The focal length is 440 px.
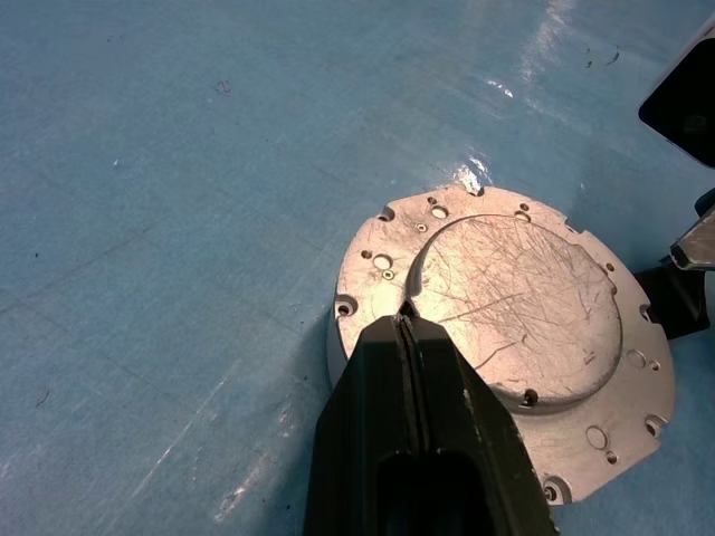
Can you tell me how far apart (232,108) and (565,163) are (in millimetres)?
171

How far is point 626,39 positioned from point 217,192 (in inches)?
13.09

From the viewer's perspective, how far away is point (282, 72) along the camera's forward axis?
8.52 inches

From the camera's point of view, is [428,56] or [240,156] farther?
[428,56]

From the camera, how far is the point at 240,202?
0.172m

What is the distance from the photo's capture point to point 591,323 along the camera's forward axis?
0.115 m

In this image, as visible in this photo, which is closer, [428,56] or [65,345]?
[65,345]

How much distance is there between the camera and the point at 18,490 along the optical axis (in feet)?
0.360

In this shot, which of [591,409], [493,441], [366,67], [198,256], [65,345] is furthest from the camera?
[366,67]

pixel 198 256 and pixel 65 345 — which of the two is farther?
pixel 198 256

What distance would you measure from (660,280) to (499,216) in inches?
3.37

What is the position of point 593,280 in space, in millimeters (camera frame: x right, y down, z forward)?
(67, 3, 123)

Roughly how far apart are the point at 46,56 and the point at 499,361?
22.5cm

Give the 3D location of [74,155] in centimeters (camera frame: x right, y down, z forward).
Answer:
(-10.9, -4.5, 16.8)

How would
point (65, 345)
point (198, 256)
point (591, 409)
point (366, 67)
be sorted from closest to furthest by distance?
point (591, 409) < point (65, 345) < point (198, 256) < point (366, 67)

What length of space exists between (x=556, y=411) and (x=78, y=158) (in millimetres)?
184

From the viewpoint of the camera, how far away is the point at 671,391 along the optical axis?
116 millimetres

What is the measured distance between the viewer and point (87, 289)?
0.141 m

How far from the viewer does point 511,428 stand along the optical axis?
66mm

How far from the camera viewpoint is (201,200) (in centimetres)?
16.8

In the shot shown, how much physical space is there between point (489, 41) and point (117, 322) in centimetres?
26.9

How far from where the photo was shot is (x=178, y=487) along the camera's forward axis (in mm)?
117

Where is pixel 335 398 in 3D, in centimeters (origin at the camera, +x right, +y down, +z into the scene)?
(-0.4, 2.2, 7.5)
